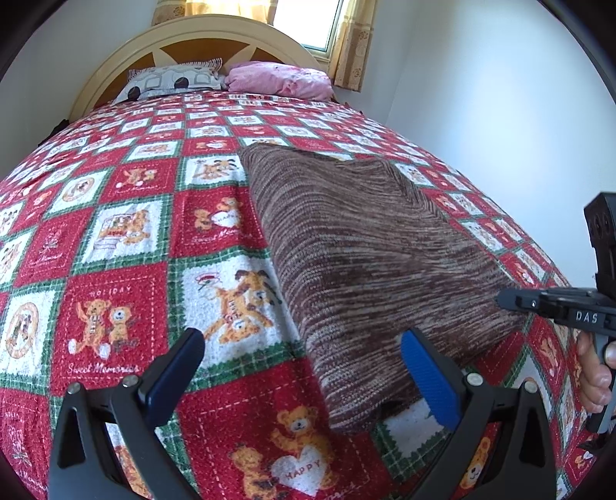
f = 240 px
> Could you check if the brown striped knit garment at x=366, y=250 is closer to the camera than 7 centimeters? Return JSON.
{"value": false}
> quick check: the patterned pillow at x=173, y=78 or the spot at x=211, y=416 closer to cam? Return JSON.
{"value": "spot at x=211, y=416"}
> What's the camera's distance to the spot at x=475, y=149 (centimetres)? Return JSON.
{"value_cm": 111.5}
> farther from camera: the spot at x=358, y=360 or the pink pillow at x=280, y=78? Return JSON.
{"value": "pink pillow at x=280, y=78"}
